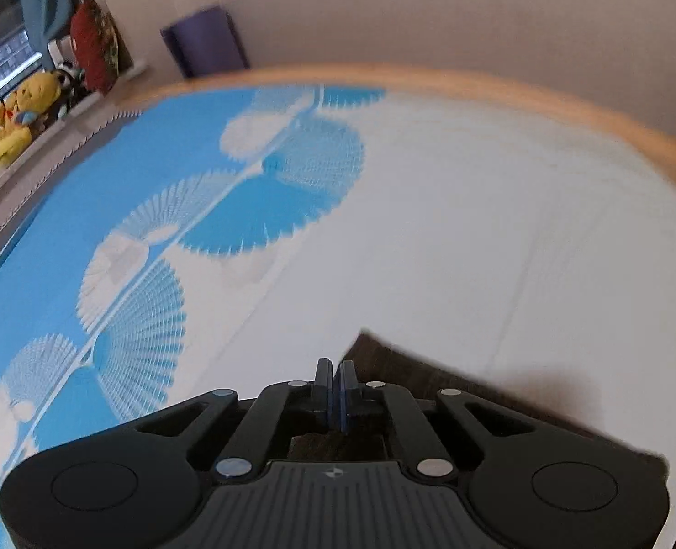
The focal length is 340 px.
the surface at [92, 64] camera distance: 77.6 centimetres
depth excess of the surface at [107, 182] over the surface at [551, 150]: 25.6 centimetres
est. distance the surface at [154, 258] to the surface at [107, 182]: 36.1 centimetres
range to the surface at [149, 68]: 95.9 centimetres
